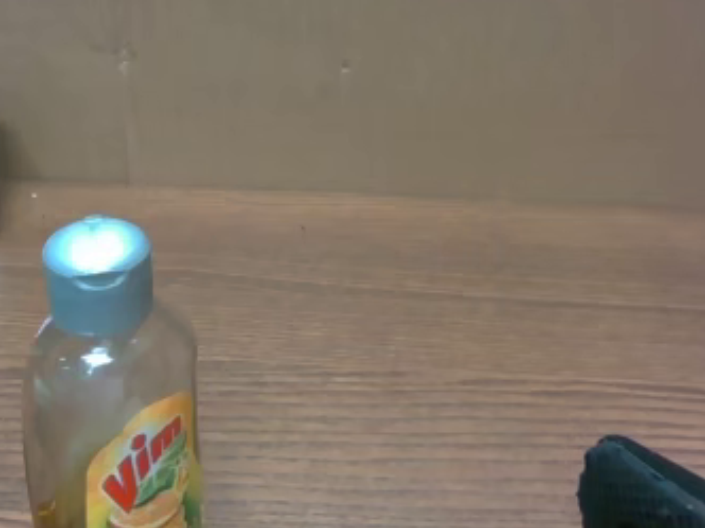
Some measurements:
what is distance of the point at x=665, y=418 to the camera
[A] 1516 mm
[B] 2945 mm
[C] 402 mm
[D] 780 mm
C
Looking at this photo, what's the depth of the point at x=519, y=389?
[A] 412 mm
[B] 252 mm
A
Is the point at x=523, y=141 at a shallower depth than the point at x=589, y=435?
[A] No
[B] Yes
A
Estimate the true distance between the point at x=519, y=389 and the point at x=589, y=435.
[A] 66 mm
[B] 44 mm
B
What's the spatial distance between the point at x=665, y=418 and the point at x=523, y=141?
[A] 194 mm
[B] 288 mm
B
